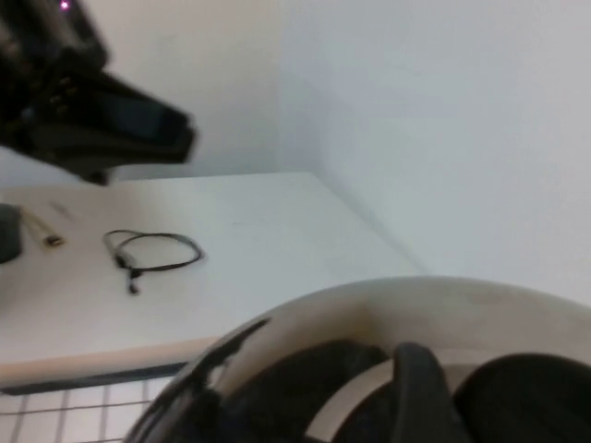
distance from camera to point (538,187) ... 64 cm
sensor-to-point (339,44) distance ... 108 cm
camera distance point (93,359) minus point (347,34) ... -35 cm
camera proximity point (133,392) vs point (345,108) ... point (133,392)
